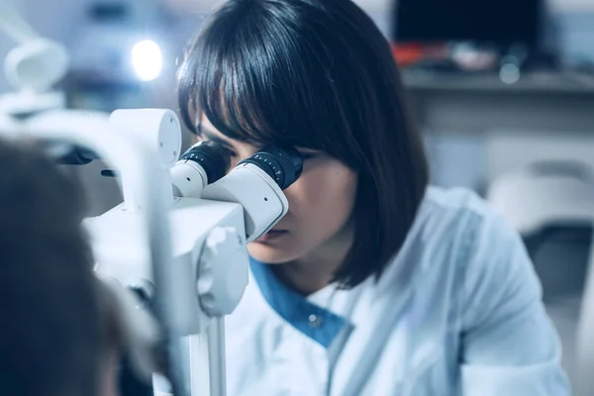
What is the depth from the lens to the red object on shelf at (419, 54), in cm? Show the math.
Edge pixels: (393, 55), (448, 51)
Actual size across the view: about 25.0 cm
Apparent size = sqrt((448 - 393)^2 + (55 - 51)^2) = 55 px
Focal length: about 660 px
Distance from the camera = focal length * actual size / apparent size = 660 * 25.0 / 55 = 300.0 cm
